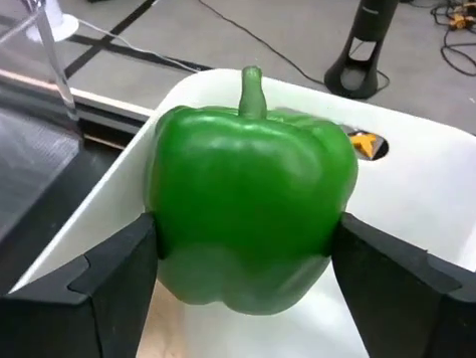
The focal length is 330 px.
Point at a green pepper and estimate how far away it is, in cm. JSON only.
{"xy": [253, 166], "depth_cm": 9.2}
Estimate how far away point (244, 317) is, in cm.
16.4
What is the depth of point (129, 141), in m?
0.24
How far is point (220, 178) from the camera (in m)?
0.09
